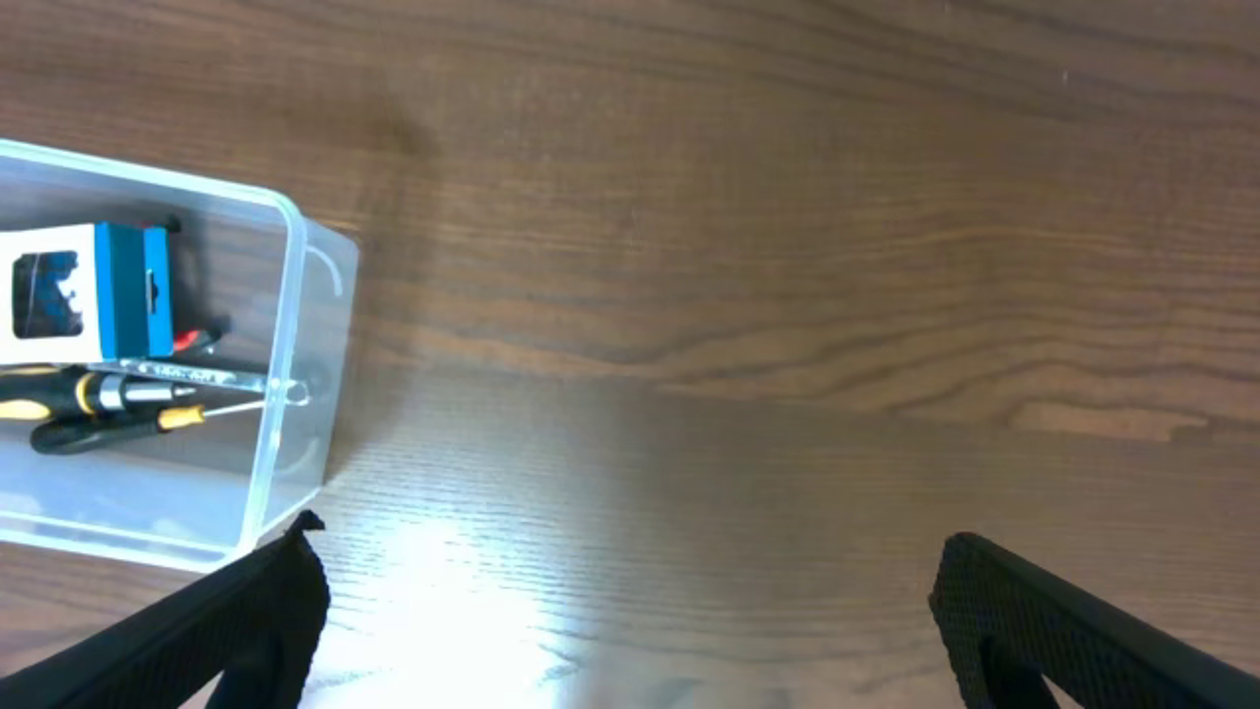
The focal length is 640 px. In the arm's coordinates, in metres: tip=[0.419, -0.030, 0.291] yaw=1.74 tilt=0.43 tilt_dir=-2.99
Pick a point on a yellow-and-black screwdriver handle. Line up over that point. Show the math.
Yellow-and-black screwdriver handle: at (46, 392)
Going straight down, the gripper lands at: (622, 408)
Offset right in the image ≈ -0.334 m
Offset up in the image ≈ 0.008 m
Image right, in the arm's axes = (cos(yaw), sin(yaw)) = (cos(1.74), sin(1.74)) = (-0.168, 0.986)
Image up, in the arm's axes = (-sin(yaw), cos(yaw)) = (-0.986, -0.168)
Move = offset right × image right + offset up × image up = -0.334 × (-0.168, 0.986) + 0.008 × (-0.986, -0.168) = (0.048, -0.331) m
New position = tip + move = (0.419, -0.030) + (0.048, -0.331) = (0.467, -0.361) m
Length of the move = √(0.048² + (-0.331)²) = 0.334 m
Already lined up (within 0.02 m)? 0.334 ≥ 0.02, so no
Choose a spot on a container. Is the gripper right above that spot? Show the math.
Container: at (168, 501)
Going straight down, the gripper lands at: (622, 408)
Offset right in the image ≈ -0.286 m
Offset up in the image ≈ -0.062 m
Image right, in the arm's axes = (cos(yaw), sin(yaw)) = (cos(1.74), sin(1.74)) = (-0.168, 0.986)
Image up, in the arm's axes = (-sin(yaw), cos(yaw)) = (-0.986, -0.168)
Move = offset right × image right + offset up × image up = -0.286 × (-0.168, 0.986) + (-0.062) × (-0.986, -0.168) = (0.109, -0.272) m
New position = tip + move = (0.419, -0.030) + (0.109, -0.272) = (0.528, -0.302) m
Length of the move = √(0.109² + (-0.272)²) = 0.293 m
Lined up (within 0.02 m)? 0.293 ≥ 0.02, so no
